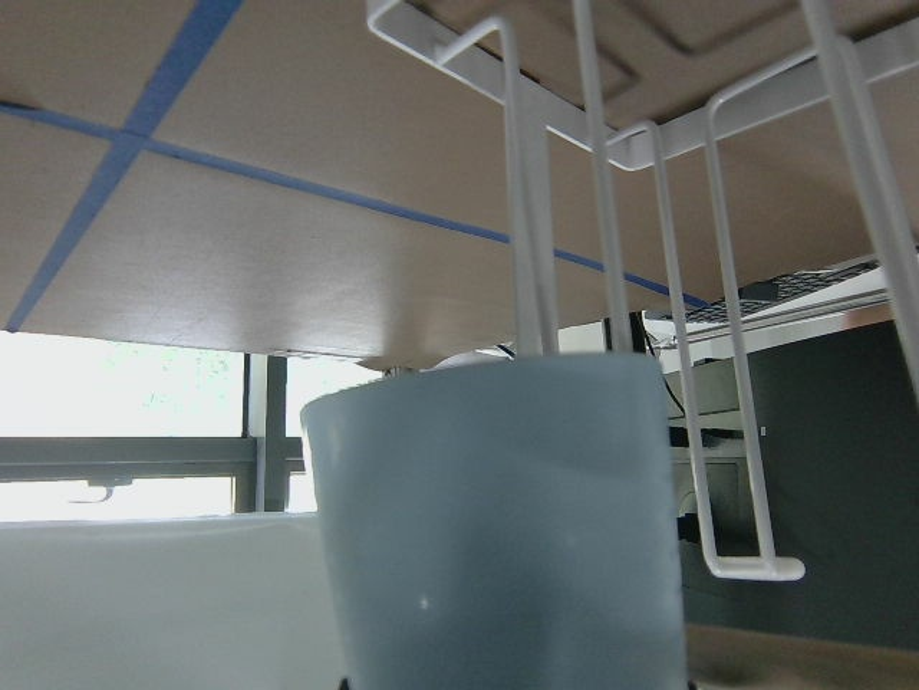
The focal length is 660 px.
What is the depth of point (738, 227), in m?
0.36
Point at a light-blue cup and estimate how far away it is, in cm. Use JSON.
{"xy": [496, 496], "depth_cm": 9.2}
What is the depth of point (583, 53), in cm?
14.7
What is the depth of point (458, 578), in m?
0.09
